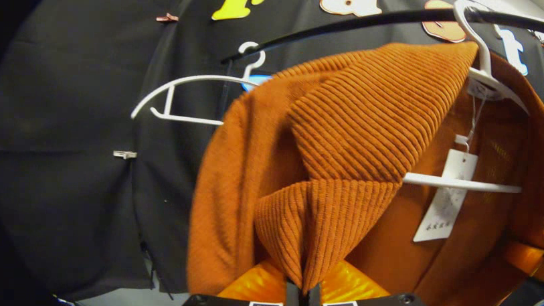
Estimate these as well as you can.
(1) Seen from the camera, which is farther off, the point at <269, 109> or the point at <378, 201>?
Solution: the point at <269, 109>
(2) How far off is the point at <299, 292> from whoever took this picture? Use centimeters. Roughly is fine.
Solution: around 8 centimeters
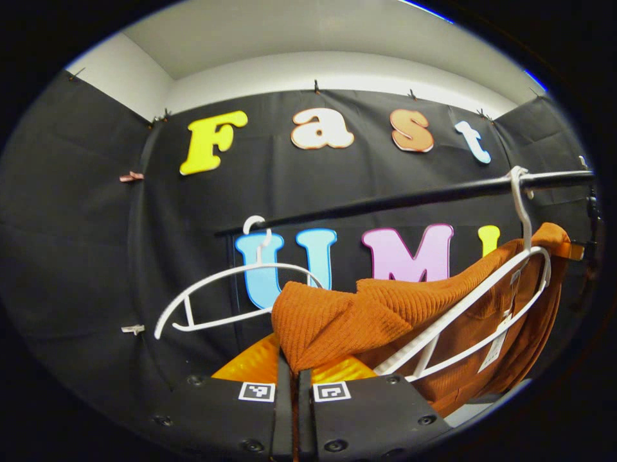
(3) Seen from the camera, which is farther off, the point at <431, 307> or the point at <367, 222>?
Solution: the point at <367, 222>
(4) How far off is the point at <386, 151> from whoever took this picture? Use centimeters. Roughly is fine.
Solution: around 62 centimeters
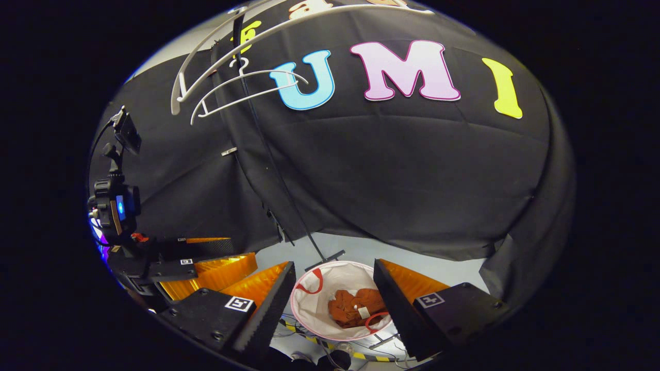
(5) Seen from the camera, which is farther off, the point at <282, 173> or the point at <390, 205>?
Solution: the point at <282, 173>
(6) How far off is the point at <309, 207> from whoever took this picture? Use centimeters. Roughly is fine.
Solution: around 109 centimeters
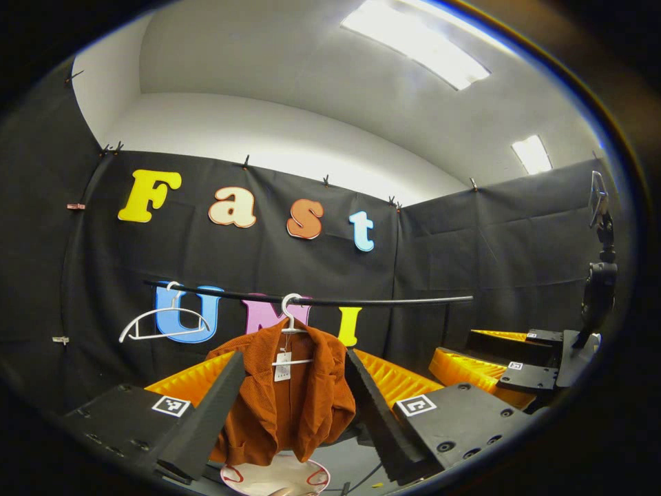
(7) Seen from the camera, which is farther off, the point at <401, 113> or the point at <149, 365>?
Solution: the point at <401, 113>
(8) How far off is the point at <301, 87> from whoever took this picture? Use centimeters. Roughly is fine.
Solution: around 161 centimeters
